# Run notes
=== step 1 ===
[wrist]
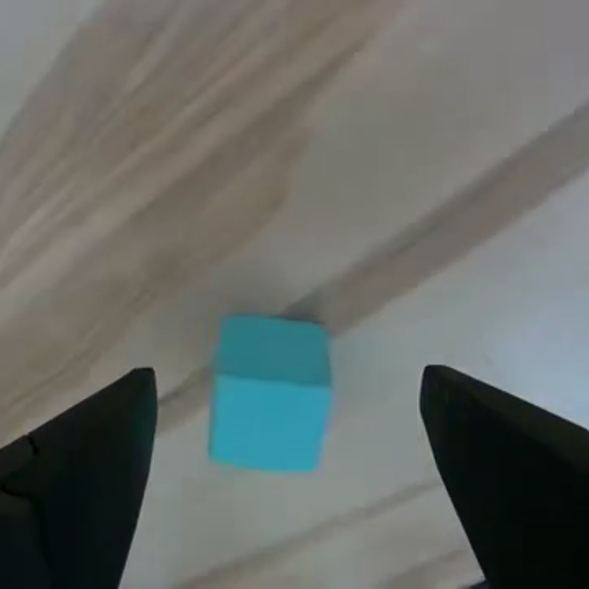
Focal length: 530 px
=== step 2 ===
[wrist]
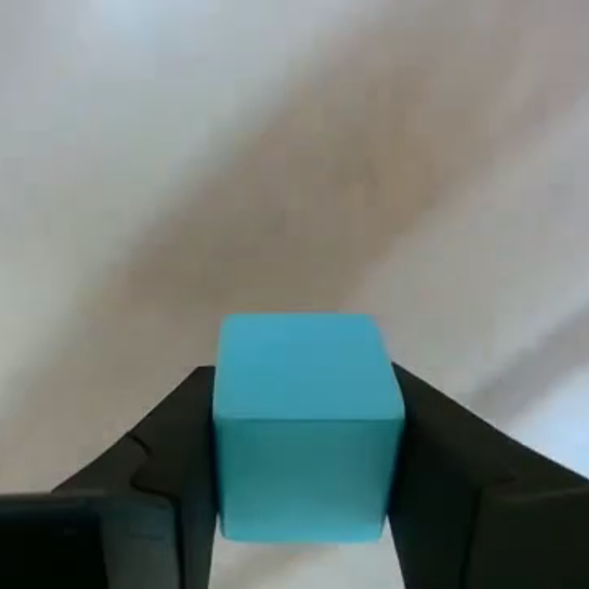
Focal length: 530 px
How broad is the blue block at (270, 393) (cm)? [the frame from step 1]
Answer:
Looks like 3.0 cm.
